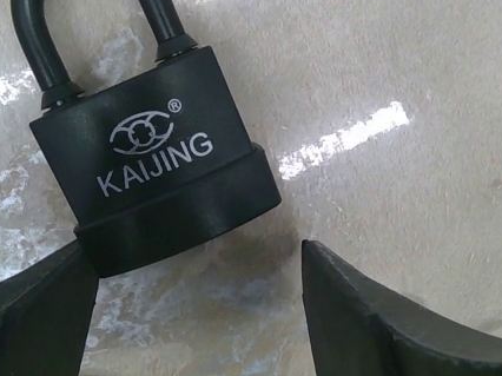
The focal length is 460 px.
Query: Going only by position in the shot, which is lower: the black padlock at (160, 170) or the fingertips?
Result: The fingertips.
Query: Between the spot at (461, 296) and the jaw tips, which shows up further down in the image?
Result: The spot at (461, 296).
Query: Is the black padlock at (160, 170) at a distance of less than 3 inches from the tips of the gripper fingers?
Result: Yes.
